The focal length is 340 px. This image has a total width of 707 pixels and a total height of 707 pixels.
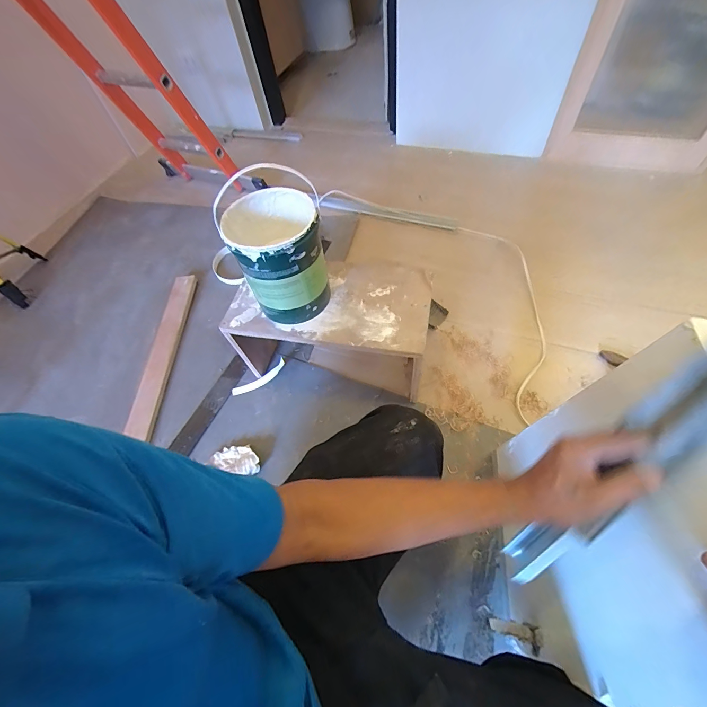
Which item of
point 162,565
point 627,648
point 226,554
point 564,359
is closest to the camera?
point 162,565

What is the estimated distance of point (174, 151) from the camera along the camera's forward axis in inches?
49.94

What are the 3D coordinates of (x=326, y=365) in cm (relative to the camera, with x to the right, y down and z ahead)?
(-7.9, 3.5, 97.9)

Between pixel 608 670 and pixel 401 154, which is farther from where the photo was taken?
pixel 401 154

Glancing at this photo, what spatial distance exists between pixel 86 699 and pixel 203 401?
2.599ft

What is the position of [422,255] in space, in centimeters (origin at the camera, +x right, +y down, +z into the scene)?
(23.5, -33.5, 115.5)

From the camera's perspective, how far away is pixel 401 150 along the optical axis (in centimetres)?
146.2

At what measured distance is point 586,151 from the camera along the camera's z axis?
1.197m

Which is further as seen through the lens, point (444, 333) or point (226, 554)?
point (444, 333)

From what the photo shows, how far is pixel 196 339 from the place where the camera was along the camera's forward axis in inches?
39.65

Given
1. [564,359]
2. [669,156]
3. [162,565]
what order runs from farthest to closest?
1. [669,156]
2. [564,359]
3. [162,565]

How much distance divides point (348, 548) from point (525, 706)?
0.258 metres

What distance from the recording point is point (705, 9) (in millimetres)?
1082

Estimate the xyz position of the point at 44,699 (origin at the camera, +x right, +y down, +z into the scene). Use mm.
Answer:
(-127, 142, 139)

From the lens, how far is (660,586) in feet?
1.058

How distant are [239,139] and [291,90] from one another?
60.8cm

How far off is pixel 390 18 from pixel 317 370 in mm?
1270

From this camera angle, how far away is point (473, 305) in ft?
3.359

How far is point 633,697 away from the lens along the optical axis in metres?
0.335

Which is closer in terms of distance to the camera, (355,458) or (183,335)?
(355,458)

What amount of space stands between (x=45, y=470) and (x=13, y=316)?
142.0 cm

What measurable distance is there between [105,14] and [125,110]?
0.478 metres

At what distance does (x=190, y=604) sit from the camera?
22.9 cm
